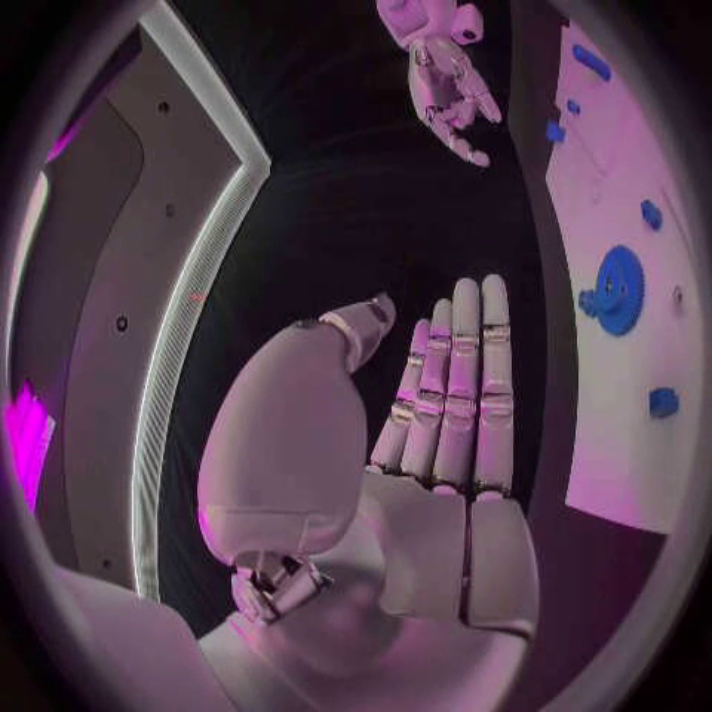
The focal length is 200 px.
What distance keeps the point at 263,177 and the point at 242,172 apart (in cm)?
18.2

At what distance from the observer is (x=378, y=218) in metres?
0.722

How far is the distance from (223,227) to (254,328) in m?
0.819

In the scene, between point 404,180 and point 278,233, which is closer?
point 404,180

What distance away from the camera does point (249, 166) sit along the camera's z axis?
113.7 cm

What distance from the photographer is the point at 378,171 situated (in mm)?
799

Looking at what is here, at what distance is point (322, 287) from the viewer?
73.3 centimetres

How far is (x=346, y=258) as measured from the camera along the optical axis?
72.8 cm

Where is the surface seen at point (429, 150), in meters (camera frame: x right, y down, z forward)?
(0.335, -0.782, 0.722)

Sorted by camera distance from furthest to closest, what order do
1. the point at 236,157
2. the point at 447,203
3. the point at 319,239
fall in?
the point at 236,157 → the point at 319,239 → the point at 447,203

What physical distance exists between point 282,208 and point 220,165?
64.2 centimetres

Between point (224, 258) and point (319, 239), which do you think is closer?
point (319, 239)

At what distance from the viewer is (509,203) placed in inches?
20.95

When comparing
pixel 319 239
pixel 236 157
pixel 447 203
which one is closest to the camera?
pixel 447 203

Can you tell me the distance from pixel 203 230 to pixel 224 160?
445mm

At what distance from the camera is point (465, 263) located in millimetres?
551

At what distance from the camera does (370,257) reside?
68.9 centimetres

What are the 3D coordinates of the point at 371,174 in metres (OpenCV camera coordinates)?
(0.064, -0.704, 0.812)

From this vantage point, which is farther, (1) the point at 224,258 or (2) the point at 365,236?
(1) the point at 224,258

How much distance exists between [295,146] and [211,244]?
33.59 inches

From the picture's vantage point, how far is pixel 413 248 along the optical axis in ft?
2.072

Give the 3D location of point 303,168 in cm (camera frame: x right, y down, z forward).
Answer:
(-36.1, -100.1, 107.6)

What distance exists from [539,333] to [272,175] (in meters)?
1.791
